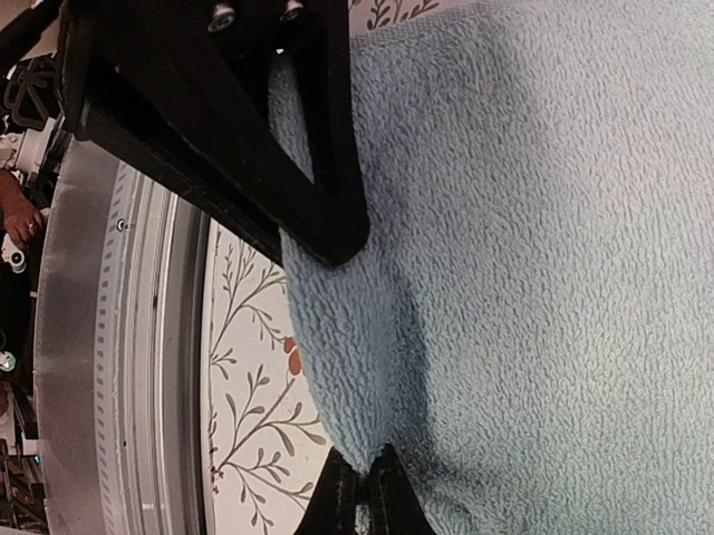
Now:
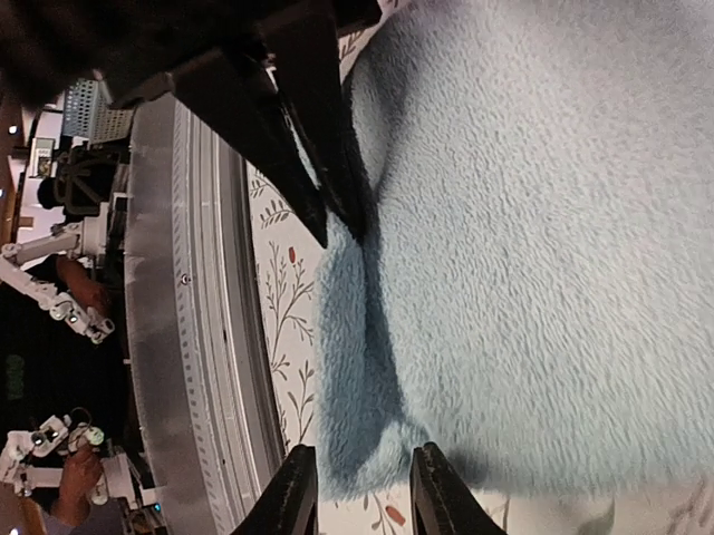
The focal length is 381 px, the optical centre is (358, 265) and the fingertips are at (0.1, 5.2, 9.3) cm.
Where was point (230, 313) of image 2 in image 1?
[168, 280]
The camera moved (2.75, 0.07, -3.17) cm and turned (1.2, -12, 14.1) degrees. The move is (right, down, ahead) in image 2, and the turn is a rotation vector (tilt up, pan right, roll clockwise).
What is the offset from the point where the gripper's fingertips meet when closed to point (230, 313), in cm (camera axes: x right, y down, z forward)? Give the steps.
In image 1: (168, 280)
Lens distortion: too large to triangulate
Depth by eye ~ 24.5 cm
Right of the camera ~ -8.6 cm
Down from the camera ~ 3.3 cm
From the fingertips = (right, down, depth) - fingertips = (-8.6, 3.3, 24.5) - (0.1, 5.2, 9.3) = (-8.7, -1.9, 15.2) cm
Between the fingers? no
